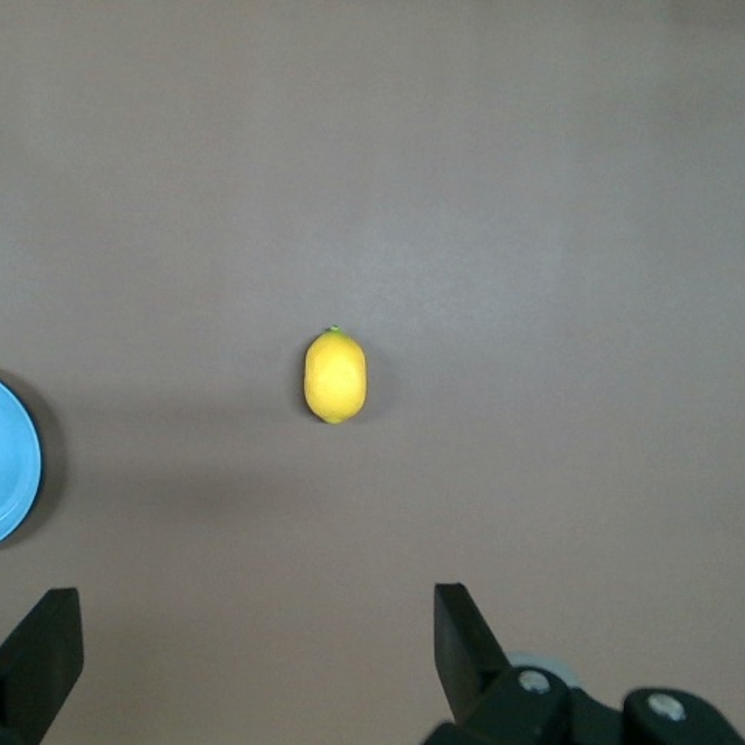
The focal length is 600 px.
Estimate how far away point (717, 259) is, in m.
0.599
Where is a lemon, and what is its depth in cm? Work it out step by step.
Position in the image: (334, 357)
Edge pixels: (335, 326), (335, 422)
Size in the image = 422 - 326 = 96 px
Actual size ≈ 9.3 cm
Distance = focal length · actual size / size in the image = 600 · 9.3 / 96 = 58.1 cm
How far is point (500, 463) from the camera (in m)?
0.620
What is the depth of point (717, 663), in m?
0.632
